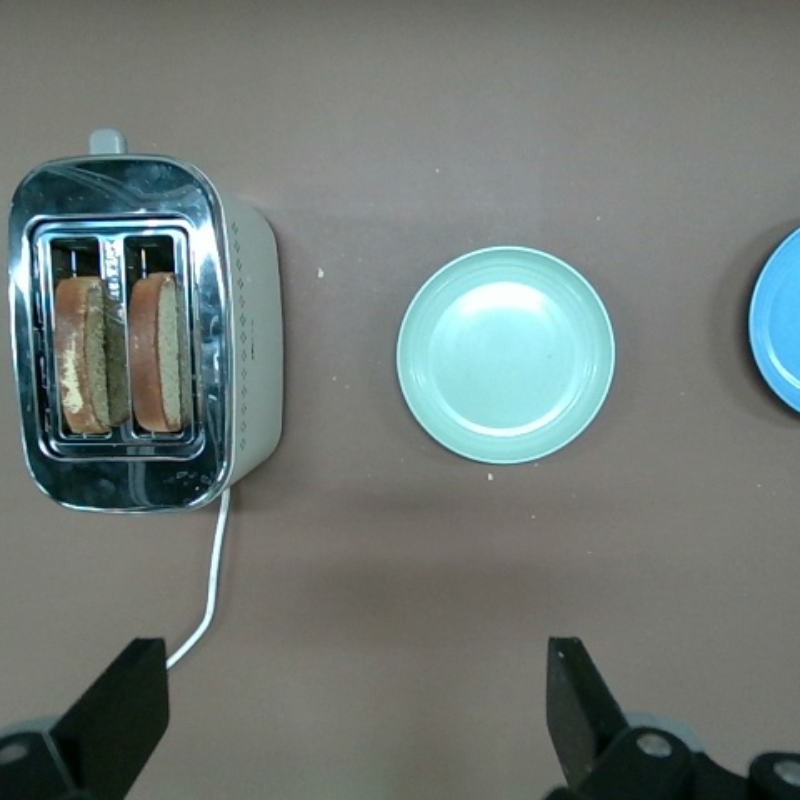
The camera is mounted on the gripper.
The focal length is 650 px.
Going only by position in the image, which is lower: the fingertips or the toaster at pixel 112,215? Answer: the fingertips
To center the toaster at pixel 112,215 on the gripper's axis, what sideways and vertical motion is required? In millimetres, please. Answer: left by 184 millimetres, up by 167 millimetres
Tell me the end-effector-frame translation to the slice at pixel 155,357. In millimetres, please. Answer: left by 143 millimetres, up by 72 millimetres, forward by 244 millimetres
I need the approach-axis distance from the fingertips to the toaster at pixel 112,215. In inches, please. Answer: approx. 11.1 inches
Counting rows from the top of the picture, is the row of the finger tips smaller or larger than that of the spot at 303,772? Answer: smaller
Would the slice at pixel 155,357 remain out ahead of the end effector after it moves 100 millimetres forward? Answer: yep
